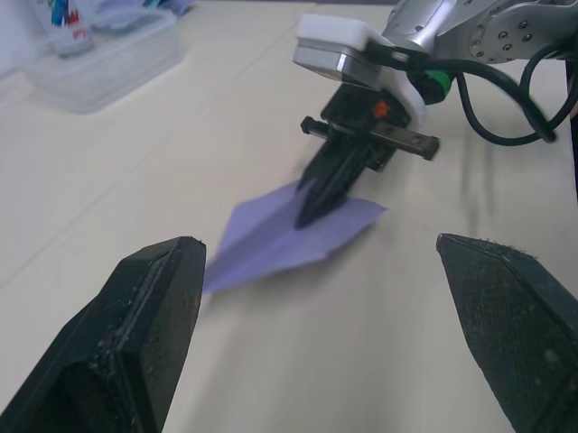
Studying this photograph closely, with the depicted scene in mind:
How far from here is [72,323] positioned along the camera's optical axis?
0.060 m

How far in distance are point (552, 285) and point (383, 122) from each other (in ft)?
0.615

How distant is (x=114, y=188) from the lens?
34.4 centimetres

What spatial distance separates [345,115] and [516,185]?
0.157 metres

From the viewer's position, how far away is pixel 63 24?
0.572 meters

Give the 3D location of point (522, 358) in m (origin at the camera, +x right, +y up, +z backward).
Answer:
(0.044, -0.027, -0.066)

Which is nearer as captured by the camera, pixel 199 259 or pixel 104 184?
pixel 199 259

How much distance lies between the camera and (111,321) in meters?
0.059

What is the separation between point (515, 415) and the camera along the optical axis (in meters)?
0.068

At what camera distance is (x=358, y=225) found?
242 mm

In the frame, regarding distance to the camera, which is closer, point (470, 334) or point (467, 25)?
point (470, 334)

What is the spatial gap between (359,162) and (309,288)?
9.1cm

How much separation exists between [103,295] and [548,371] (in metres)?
0.079

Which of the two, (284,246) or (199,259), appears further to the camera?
(284,246)

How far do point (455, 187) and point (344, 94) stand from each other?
0.403 ft

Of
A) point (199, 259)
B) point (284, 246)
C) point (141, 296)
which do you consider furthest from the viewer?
point (284, 246)

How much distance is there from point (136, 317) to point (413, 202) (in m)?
0.256

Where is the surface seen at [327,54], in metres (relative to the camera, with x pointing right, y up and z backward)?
(0.021, 0.090, -0.198)

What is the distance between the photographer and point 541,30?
233 millimetres

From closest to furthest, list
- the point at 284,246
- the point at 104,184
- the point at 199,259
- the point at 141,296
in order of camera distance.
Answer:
the point at 141,296 < the point at 199,259 < the point at 284,246 < the point at 104,184

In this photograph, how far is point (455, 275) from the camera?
0.093m

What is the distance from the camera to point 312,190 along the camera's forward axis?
0.241 meters

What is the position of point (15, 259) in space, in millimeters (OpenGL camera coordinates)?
(-229, -36, -293)
